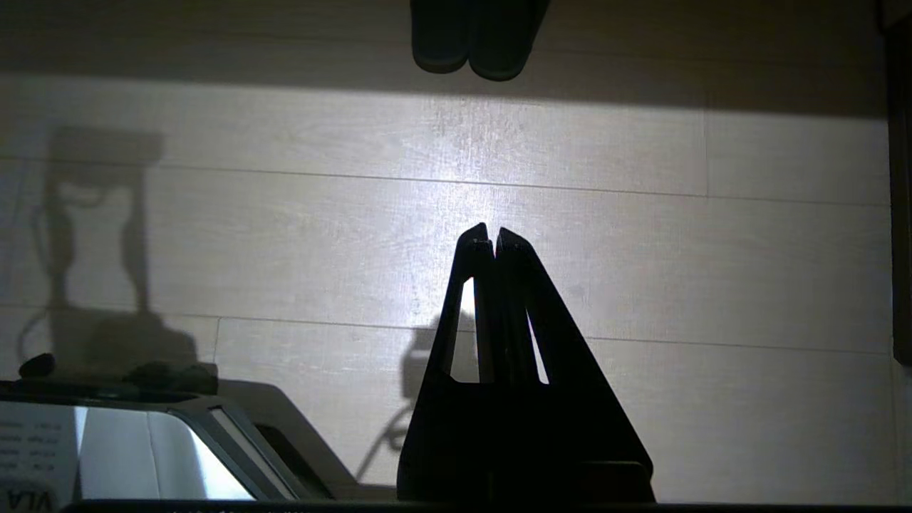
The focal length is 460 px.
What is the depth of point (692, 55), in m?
0.633
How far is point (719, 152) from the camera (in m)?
0.618
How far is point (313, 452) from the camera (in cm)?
57.2
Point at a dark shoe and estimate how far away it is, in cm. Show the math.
Position in the image: (435, 61)
Endpoints: (412, 36), (469, 36)
Apparent span = 469 - 412 = 57 px
True span ≈ 7.7 cm
Depth = focal length · true span / apparent span = 460 · 7.7 / 57 = 62.1 cm
